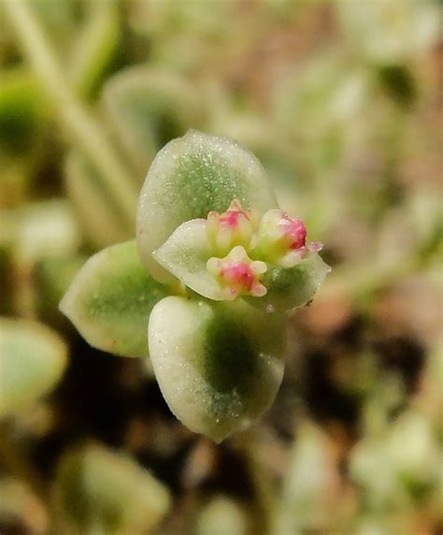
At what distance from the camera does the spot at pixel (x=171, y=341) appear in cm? approx. 8 cm
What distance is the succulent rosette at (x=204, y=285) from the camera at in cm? approx. 8 cm
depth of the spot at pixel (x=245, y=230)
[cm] approx. 8 cm
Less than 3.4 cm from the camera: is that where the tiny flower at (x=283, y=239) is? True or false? false
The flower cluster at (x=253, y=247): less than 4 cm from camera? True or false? false
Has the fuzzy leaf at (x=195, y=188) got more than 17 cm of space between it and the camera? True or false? false
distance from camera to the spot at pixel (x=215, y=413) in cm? approx. 8 cm
